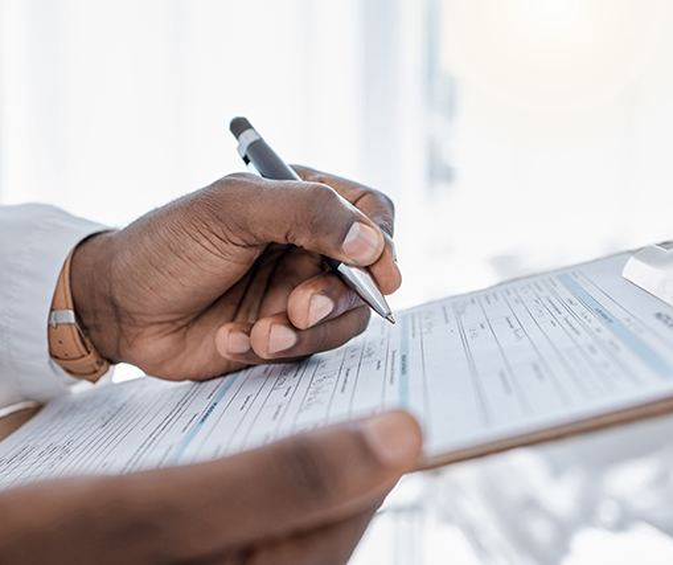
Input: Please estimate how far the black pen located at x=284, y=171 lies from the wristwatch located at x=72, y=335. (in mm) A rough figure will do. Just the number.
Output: 114
